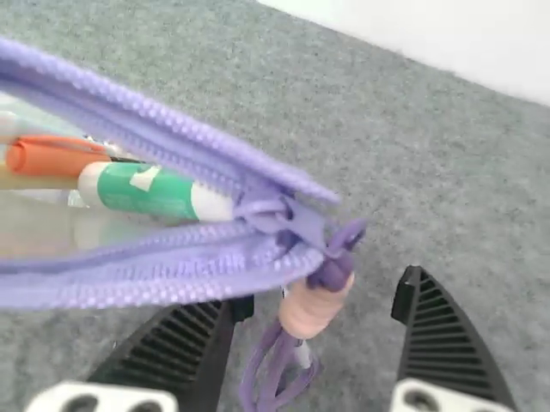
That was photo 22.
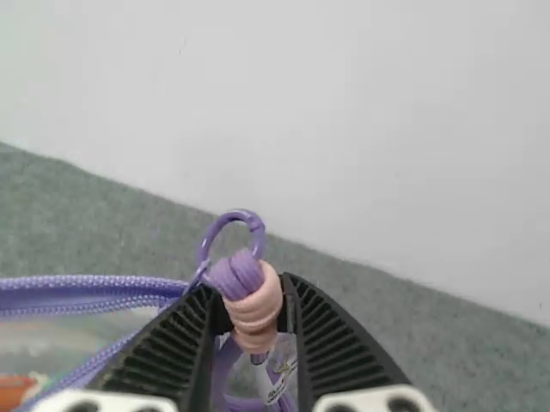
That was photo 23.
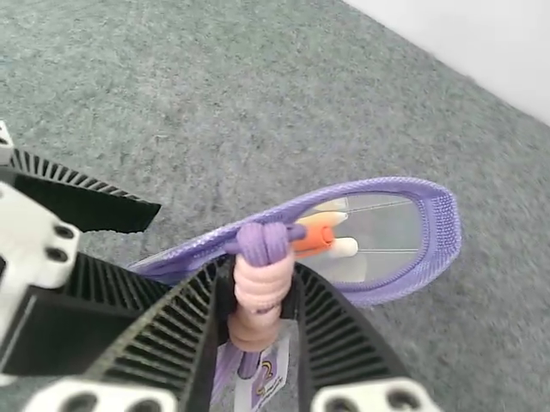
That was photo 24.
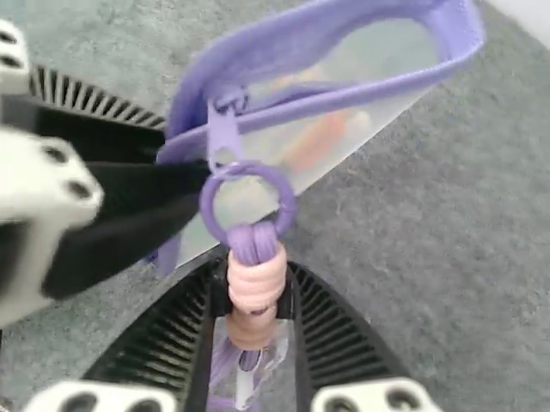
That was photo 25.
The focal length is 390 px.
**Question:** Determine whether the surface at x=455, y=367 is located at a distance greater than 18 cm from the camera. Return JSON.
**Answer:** {"value": true}

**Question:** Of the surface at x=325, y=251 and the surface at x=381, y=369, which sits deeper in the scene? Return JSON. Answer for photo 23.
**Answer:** {"value": "surface at x=325, y=251"}

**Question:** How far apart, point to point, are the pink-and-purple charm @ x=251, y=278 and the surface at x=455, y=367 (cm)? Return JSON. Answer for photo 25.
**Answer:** {"value_cm": 28.2}

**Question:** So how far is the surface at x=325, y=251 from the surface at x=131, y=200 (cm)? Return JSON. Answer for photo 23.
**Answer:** {"value_cm": 24.9}

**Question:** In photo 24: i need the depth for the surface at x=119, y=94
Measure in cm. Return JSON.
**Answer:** {"value_cm": 38.2}

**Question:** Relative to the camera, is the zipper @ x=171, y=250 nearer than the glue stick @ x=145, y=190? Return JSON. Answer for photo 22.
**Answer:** {"value": true}

